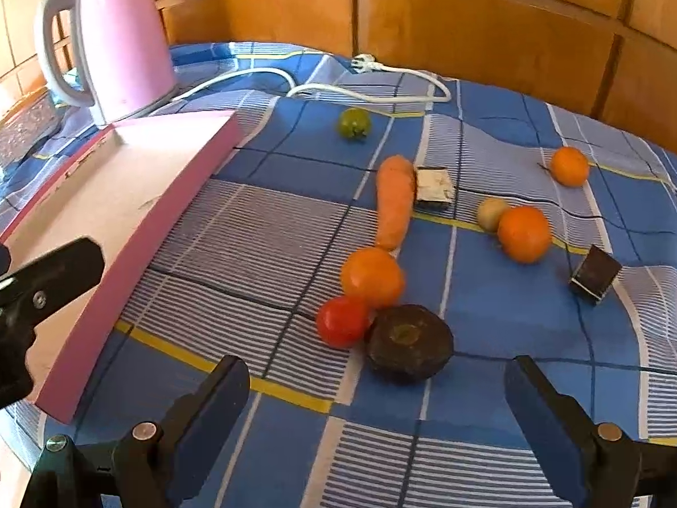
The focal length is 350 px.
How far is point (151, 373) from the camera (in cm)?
15.5
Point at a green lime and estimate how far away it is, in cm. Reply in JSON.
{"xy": [353, 126], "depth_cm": 31.6}
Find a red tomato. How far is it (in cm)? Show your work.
Position in the image: (341, 319)
Opposite edges: (315, 322), (368, 322)
Size in the image = 368 - 315 = 53 px
Actual size ≈ 2.6 cm
Depth = focal length · actual size / size in the image = 350 · 2.6 / 53 = 17.2 cm
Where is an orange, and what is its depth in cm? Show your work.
Position in the image: (369, 275)
Opposite edges: (345, 262), (402, 291)
Size in the image = √((402 - 345)² + (291 - 262)²) = 64 px
Actual size ≈ 3.5 cm
Depth = focal length · actual size / size in the image = 350 · 3.5 / 64 = 19.1 cm
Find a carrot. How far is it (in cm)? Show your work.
Position in the image: (394, 175)
Opposite edges: (377, 202), (413, 203)
Size in the image = √((413 - 377)² + (203 - 202)²) = 36 px
Actual size ≈ 2.5 cm
Depth = focal length · actual size / size in the image = 350 · 2.5 / 36 = 24.3 cm
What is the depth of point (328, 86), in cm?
34.8
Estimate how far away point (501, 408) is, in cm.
15.4
